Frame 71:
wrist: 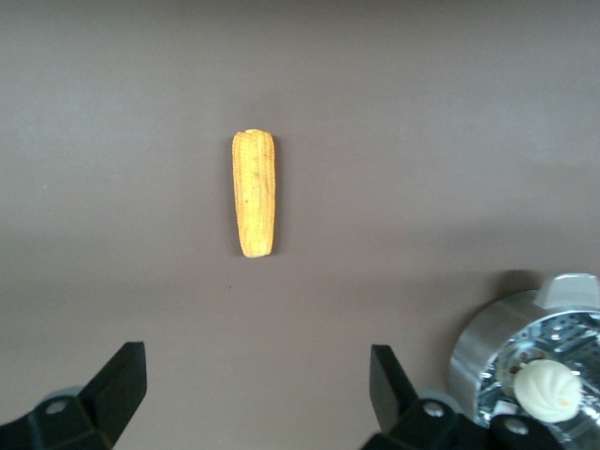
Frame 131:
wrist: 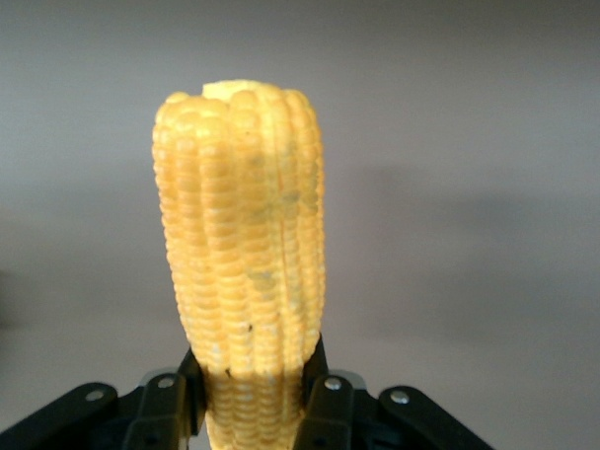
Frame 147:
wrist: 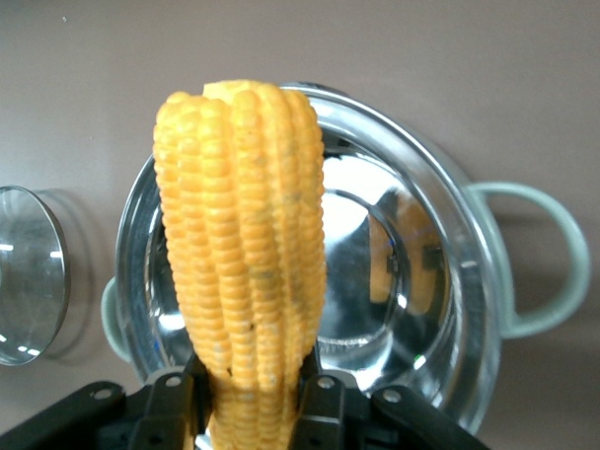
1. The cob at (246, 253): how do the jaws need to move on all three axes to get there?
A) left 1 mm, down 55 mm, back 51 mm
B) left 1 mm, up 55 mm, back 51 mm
B
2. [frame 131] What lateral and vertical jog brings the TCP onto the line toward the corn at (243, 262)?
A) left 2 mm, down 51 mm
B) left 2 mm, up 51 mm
B
